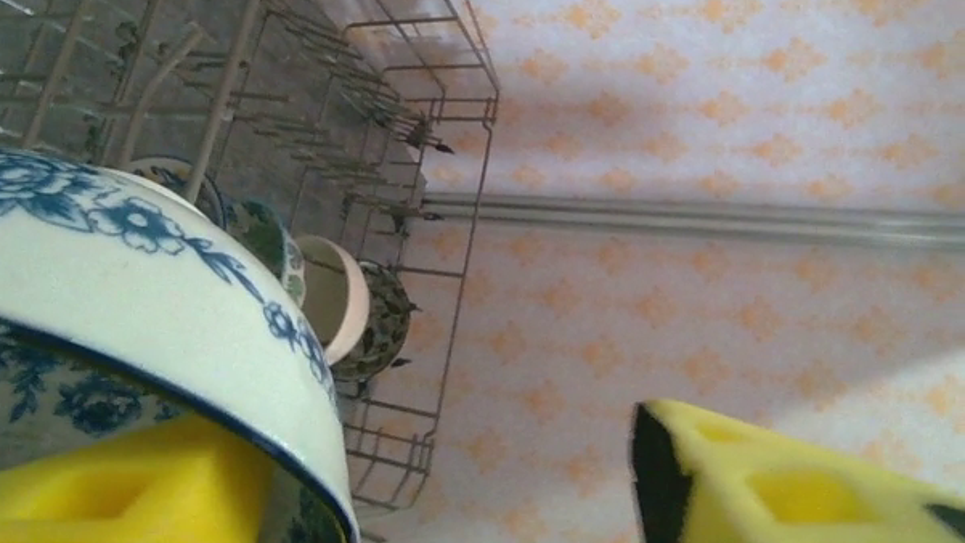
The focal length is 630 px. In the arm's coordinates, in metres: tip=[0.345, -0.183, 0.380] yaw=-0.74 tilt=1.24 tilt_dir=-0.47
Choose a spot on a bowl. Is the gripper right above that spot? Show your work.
Bowl: pixel (334, 306)
Where the gripper would land: (334, 413)
Error right in the image ≈ 0.338 m
Error up in the image ≈ -0.124 m, after correcting for the viewing angle (in raw pixels, the point is above the landing spot)
Image right, in the arm's axes = (cos(yaw), sin(yaw)) = (cos(-0.74), sin(-0.74)) = (0.738, -0.674)
Image up, in the arm's axes = (-sin(yaw), cos(yaw)) = (0.674, 0.738)
Move = error right * image right + error up * image up = 0.338 * (0.738, -0.674) + (-0.124) * (0.674, 0.738) = (0.166, -0.319) m
Target = tip + move = (0.345, -0.183) + (0.166, -0.319) = (0.511, -0.502) m
Length of the move = sqrt(0.166^2 + (-0.319)^2) = 0.360 m
Lined up (within 0.02 m)? 0.360 >= 0.02, so no
